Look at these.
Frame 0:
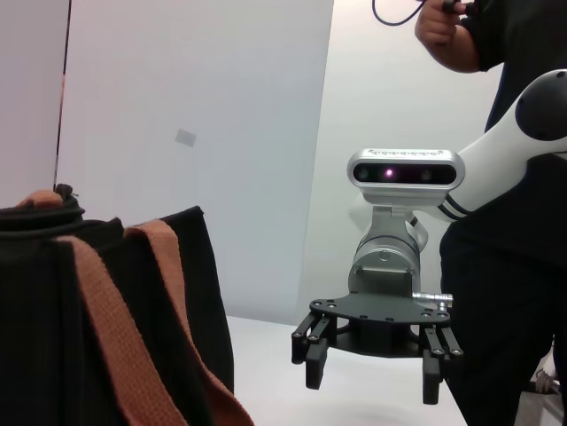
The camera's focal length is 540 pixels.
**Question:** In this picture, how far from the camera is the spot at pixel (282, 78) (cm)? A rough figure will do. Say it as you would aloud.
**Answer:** Eighty-three centimetres.

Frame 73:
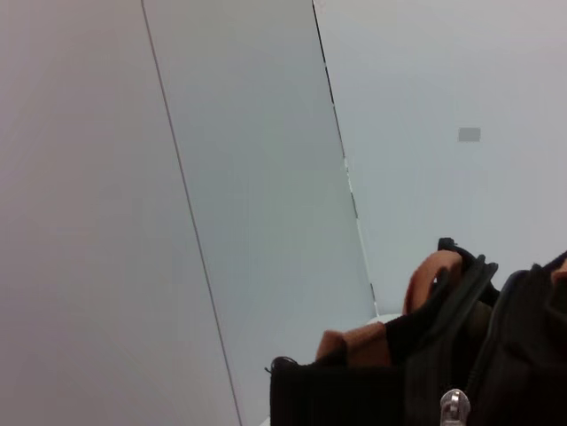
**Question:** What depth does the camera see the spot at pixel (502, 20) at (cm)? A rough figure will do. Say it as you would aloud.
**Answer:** Seventy-seven centimetres.

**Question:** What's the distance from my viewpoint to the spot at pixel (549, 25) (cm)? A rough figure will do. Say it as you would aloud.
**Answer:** Seventy-four centimetres.

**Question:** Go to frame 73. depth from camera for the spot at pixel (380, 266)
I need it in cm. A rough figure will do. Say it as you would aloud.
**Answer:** Ninety-one centimetres.

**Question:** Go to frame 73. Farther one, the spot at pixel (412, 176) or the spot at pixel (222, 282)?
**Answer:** The spot at pixel (412, 176).

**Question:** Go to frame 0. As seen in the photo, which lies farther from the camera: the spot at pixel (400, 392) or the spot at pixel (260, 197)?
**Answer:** The spot at pixel (260, 197).

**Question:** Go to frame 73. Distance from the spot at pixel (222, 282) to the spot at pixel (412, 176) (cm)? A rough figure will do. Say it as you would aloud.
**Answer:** Forty-two centimetres.

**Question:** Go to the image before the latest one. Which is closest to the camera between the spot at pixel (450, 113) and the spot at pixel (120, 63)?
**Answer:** The spot at pixel (120, 63).

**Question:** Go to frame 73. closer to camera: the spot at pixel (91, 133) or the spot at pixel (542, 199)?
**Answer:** The spot at pixel (91, 133).

